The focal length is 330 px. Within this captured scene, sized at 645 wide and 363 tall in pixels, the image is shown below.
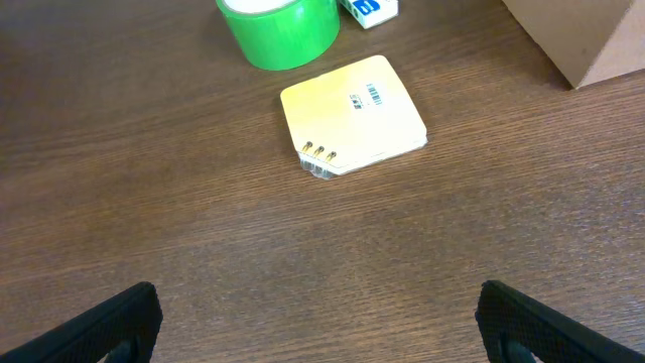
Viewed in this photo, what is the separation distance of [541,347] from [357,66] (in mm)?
198

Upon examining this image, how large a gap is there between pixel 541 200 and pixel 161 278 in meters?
0.227

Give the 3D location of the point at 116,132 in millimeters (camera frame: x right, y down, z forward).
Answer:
(-174, -42, 274)

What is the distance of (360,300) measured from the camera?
17.3cm

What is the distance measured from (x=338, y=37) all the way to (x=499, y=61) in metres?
0.122

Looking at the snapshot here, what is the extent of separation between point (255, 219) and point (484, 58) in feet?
0.625

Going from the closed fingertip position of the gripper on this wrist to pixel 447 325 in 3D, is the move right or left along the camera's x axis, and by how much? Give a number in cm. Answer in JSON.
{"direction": "right", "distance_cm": 6.2}

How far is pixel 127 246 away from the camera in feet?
0.723

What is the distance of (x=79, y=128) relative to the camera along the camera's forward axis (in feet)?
0.943

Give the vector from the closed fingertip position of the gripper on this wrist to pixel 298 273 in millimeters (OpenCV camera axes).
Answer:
(-13, 19, 92)

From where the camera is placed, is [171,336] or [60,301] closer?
[171,336]

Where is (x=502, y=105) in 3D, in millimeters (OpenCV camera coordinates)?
(114, -49, 207)

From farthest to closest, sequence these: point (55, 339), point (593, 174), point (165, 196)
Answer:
point (165, 196) > point (593, 174) > point (55, 339)

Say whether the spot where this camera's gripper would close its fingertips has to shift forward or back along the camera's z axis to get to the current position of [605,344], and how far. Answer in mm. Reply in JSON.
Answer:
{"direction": "back", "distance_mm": 35}

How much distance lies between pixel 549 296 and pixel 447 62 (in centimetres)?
16.1

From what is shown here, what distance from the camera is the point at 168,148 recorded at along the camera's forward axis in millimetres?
252

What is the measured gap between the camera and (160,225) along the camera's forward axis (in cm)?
22.2

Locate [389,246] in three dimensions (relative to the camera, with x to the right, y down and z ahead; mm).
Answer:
(37, 36, 183)

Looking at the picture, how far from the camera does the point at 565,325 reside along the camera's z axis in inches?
2.63

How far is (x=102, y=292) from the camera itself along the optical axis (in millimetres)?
209

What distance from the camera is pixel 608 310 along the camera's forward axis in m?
0.148

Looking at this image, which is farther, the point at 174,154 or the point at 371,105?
the point at 174,154

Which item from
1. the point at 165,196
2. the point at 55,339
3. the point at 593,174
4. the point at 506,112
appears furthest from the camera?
the point at 165,196

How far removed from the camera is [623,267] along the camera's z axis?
0.154 meters

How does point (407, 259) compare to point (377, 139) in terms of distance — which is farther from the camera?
point (377, 139)

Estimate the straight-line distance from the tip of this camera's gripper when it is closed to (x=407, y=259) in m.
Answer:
0.095

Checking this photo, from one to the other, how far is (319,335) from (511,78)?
0.655 ft
